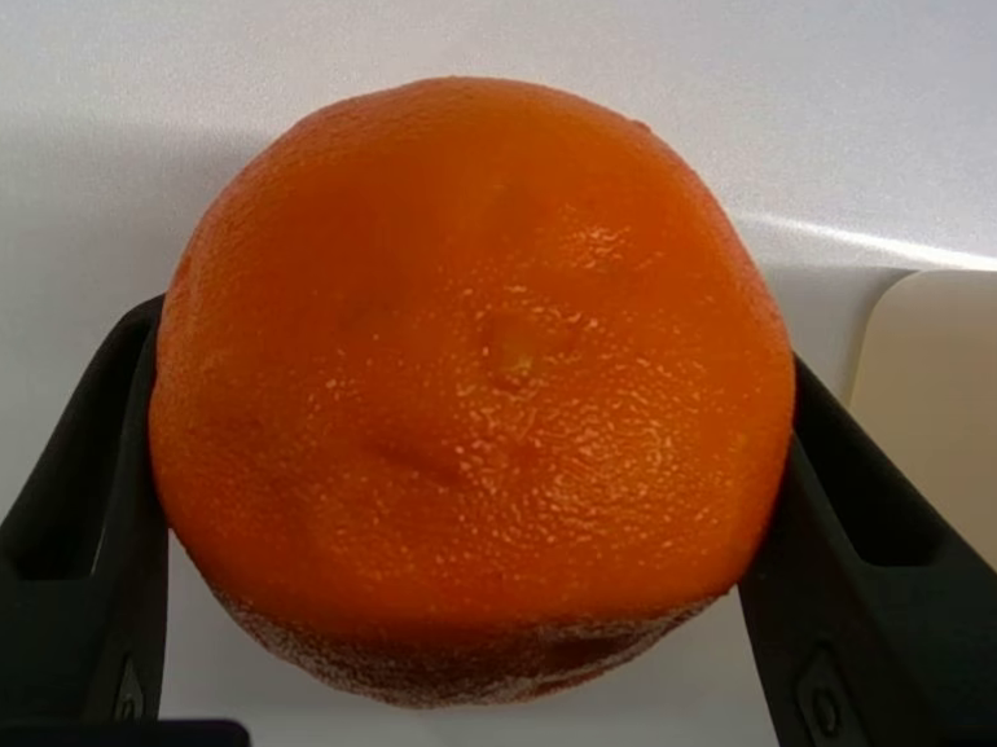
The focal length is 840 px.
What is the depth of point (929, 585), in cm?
7.4
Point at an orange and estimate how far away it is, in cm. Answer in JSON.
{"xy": [475, 398], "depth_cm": 6.9}
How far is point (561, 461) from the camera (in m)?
0.069
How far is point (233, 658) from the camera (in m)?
0.152
